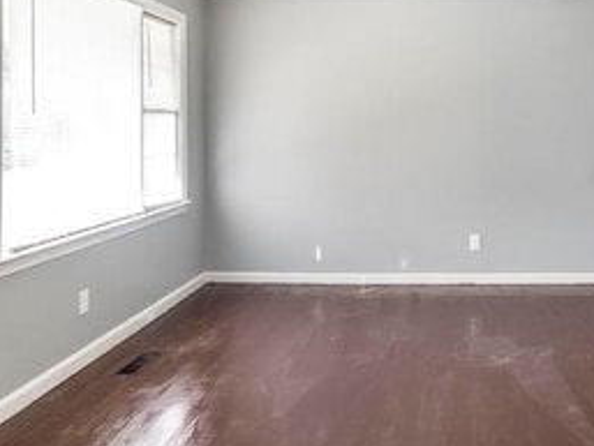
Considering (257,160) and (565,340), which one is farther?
(257,160)

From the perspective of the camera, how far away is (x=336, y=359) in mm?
3440

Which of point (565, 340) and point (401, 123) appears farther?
point (401, 123)

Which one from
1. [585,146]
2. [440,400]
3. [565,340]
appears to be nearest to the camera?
[440,400]

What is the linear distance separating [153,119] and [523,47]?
9.71 ft

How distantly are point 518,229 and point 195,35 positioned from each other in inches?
125

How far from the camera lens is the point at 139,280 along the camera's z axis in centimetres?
423

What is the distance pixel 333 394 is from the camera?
3.03m

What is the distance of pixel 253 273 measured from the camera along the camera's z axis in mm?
5150

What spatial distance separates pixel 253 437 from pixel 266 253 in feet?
8.10

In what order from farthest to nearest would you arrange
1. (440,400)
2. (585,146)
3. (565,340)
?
(585,146) > (565,340) > (440,400)

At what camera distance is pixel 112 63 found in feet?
12.3

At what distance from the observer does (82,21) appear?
3.44 meters

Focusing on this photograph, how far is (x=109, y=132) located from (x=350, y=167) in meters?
1.84

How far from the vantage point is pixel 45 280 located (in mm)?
3324

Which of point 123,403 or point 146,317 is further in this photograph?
point 146,317

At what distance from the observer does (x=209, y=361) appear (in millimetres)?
3585

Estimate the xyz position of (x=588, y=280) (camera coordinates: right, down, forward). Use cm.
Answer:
(248, 51, 441)

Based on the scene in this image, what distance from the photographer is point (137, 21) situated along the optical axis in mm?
3954

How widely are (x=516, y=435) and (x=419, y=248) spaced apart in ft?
7.90

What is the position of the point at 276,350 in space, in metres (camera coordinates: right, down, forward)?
(-0.06, 0.73, 3.66)

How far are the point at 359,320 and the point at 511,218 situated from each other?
1.58 metres

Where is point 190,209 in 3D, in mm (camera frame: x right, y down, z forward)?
(-781, -160, 4899)
